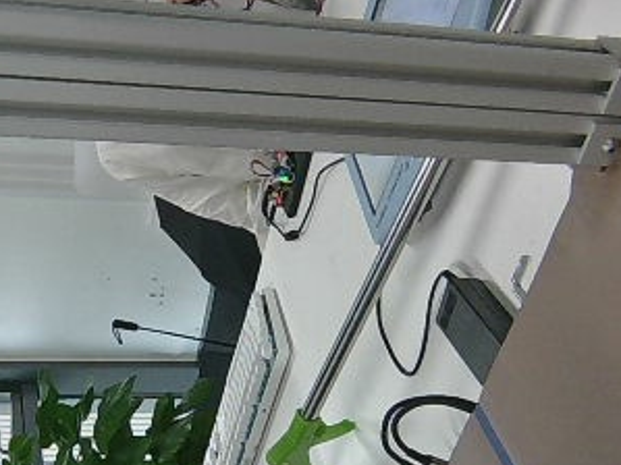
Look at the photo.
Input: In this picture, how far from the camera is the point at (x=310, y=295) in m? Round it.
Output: 1.20 m.
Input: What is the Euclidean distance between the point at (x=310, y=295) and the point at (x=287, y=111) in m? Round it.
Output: 0.73 m.
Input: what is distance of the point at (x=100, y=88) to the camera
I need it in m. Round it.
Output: 0.45 m.
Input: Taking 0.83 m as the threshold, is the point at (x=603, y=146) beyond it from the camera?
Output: No.
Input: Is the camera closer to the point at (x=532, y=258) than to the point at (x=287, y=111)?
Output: No.
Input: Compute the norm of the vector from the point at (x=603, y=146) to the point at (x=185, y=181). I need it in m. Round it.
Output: 1.14 m.
